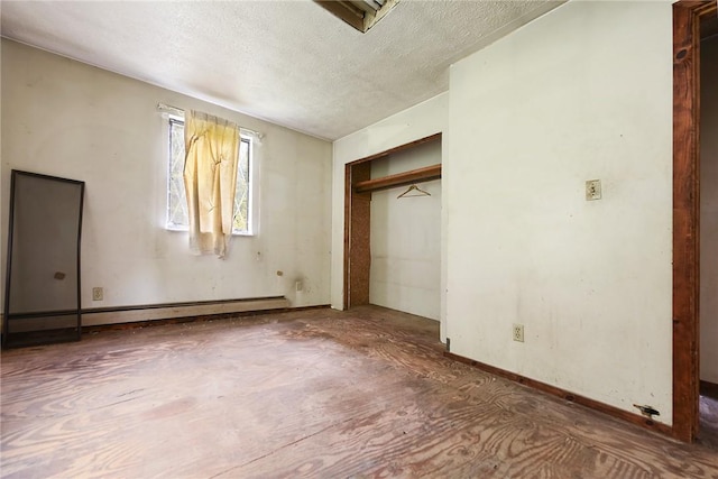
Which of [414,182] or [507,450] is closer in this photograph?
[507,450]

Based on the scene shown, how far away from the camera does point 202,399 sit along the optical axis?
1665 millimetres

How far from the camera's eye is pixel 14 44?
96.7 inches

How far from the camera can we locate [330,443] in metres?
1.30

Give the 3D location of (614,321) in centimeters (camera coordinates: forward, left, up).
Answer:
(163, -146, -47)

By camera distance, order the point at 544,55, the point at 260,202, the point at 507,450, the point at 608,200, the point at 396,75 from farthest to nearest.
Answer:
1. the point at 260,202
2. the point at 396,75
3. the point at 544,55
4. the point at 608,200
5. the point at 507,450

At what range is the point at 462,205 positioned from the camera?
2.42m

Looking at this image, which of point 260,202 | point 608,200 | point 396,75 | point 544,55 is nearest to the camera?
point 608,200

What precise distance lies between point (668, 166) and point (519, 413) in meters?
1.53

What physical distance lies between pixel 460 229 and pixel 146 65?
3.28m

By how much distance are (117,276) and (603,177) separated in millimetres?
4143

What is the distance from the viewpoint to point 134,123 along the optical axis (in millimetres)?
2996

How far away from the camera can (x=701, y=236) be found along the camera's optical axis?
6.22 ft

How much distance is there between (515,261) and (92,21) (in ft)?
12.0

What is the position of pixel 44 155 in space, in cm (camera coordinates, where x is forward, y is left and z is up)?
(259, 285, 76)

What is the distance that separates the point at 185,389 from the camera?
5.82 ft

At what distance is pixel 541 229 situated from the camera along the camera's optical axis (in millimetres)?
1943

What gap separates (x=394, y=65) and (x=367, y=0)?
28.4 inches

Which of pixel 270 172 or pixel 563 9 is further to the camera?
pixel 270 172

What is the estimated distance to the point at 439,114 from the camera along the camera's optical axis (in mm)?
3064

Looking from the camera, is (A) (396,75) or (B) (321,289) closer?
(A) (396,75)

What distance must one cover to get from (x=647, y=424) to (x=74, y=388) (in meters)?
3.24

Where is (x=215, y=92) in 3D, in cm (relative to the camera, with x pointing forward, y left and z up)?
(316, 159, 163)
